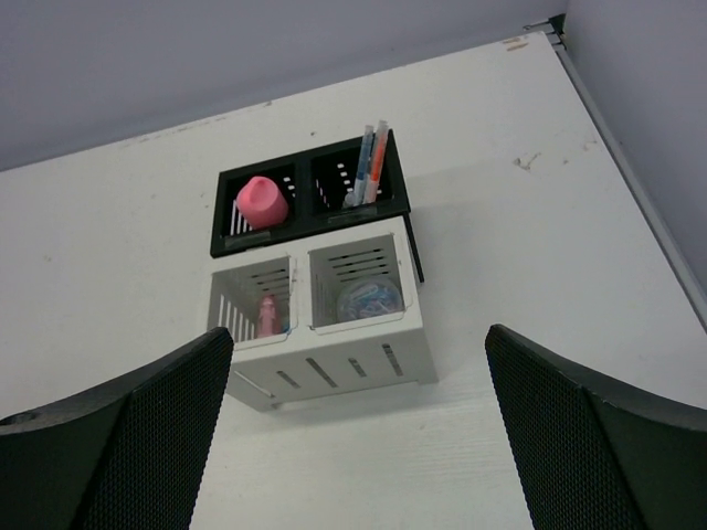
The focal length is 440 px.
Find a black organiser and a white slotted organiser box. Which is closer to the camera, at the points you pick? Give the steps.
Black organiser: pixel (315, 177), depth ~ 43.6 cm
White slotted organiser box: pixel (320, 356), depth ~ 34.4 cm
Compare the depths: 34.4 < 43.6
Answer: white slotted organiser box
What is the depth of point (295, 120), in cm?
68.1
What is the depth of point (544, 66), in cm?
61.5
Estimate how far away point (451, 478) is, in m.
0.38
